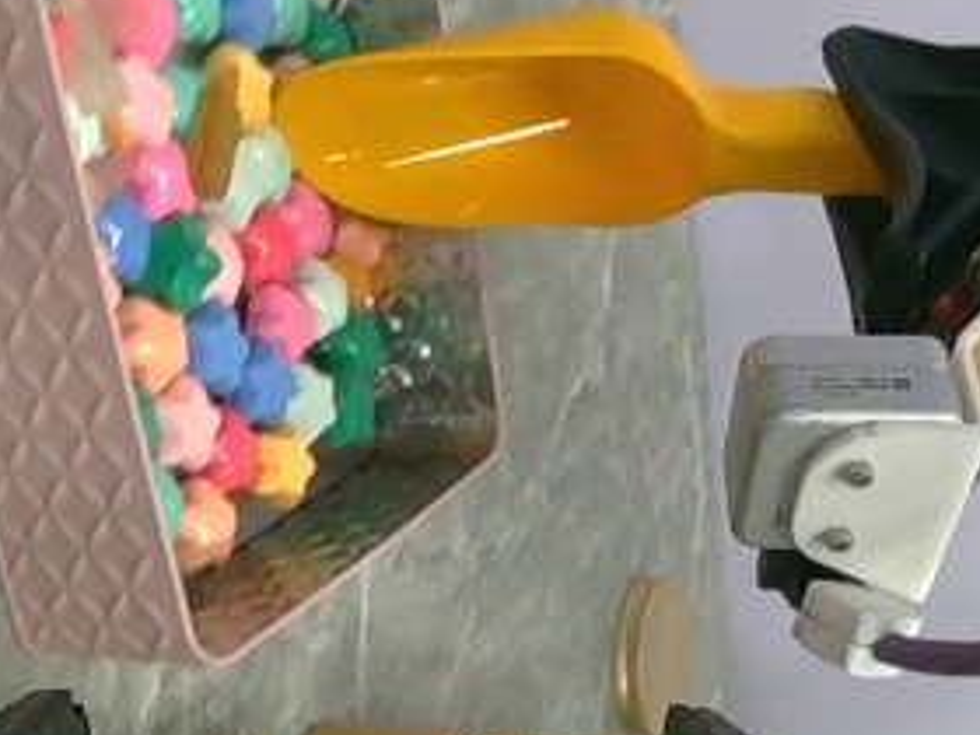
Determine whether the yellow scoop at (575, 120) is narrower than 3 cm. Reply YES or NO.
NO.
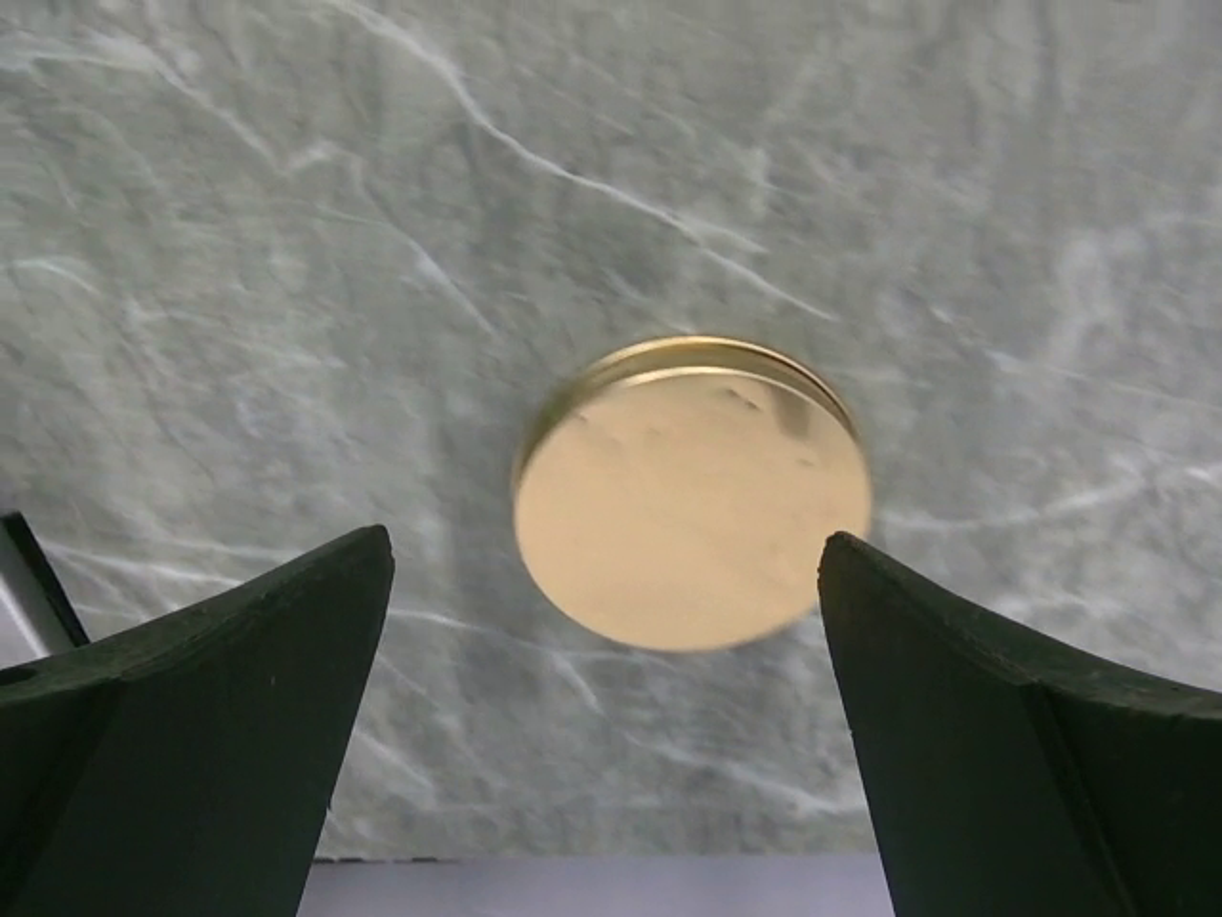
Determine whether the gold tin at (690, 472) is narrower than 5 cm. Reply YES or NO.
NO.
